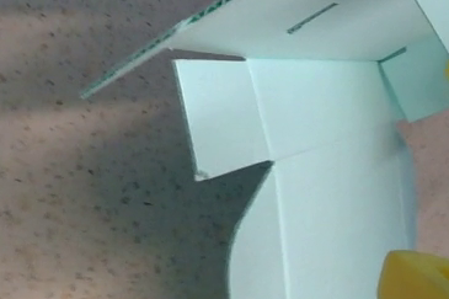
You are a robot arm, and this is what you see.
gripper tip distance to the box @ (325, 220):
0.123 meters
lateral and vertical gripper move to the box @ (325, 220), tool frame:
right 0.059 meters, down 0.063 meters
